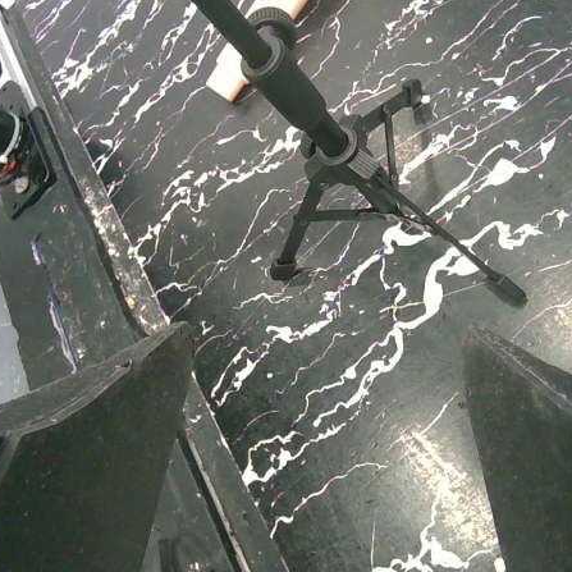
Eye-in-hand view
the stand at (335, 150) from gripper fingertips (centimetres) = 12.2
